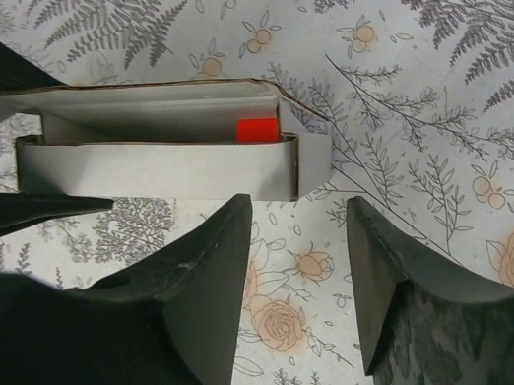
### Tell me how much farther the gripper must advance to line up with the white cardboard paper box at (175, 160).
0.024 meters

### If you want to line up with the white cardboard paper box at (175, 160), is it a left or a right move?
left

